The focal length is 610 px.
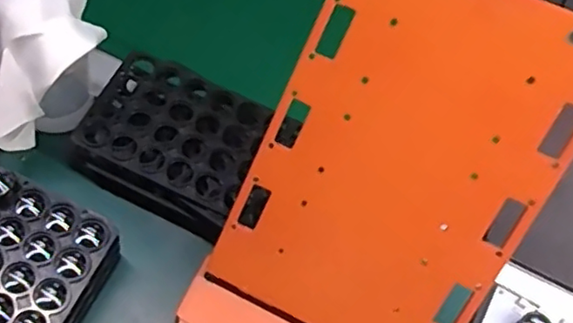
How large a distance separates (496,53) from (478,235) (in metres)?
0.10

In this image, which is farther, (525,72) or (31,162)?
(31,162)

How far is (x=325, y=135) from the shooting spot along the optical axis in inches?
14.72

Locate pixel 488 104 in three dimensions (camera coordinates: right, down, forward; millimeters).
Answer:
(111, -32, 357)

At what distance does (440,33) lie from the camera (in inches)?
13.87

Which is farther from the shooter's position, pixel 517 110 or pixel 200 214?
pixel 200 214

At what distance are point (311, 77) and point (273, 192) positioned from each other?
0.08 m

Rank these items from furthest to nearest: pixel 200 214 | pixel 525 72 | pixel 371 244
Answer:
1. pixel 200 214
2. pixel 371 244
3. pixel 525 72

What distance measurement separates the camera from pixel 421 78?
0.36 metres

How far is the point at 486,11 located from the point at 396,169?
100 mm

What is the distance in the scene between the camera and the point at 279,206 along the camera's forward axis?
0.39 meters

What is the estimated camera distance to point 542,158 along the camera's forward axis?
35.7 cm

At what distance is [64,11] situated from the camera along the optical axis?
1.325ft

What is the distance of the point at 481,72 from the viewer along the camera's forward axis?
354 mm

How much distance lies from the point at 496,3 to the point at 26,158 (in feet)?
1.15

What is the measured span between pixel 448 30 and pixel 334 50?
63 mm

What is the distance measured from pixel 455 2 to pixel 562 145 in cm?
9.8

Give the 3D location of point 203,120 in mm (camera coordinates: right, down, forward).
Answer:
(-66, -32, 469)

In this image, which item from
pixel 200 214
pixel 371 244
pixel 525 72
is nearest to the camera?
pixel 525 72

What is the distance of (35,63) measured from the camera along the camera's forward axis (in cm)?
39.3

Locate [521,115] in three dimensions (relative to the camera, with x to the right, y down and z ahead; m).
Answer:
(0.128, -0.025, 0.354)

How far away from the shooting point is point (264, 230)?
39.2cm

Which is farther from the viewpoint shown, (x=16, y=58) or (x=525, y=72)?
(x=16, y=58)
